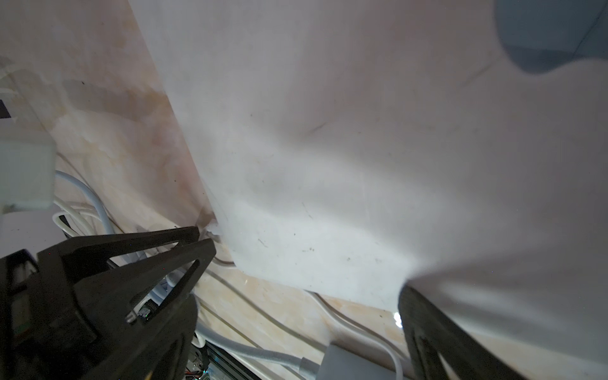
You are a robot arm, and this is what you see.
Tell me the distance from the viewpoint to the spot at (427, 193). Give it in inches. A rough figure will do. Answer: 3 in
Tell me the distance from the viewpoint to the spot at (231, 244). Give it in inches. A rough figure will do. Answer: 6 in
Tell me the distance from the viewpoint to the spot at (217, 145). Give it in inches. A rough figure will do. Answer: 5 in
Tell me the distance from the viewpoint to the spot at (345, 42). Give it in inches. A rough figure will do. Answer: 3 in
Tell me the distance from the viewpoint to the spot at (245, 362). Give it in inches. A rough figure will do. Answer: 10 in
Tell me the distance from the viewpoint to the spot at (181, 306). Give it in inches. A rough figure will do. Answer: 3 in
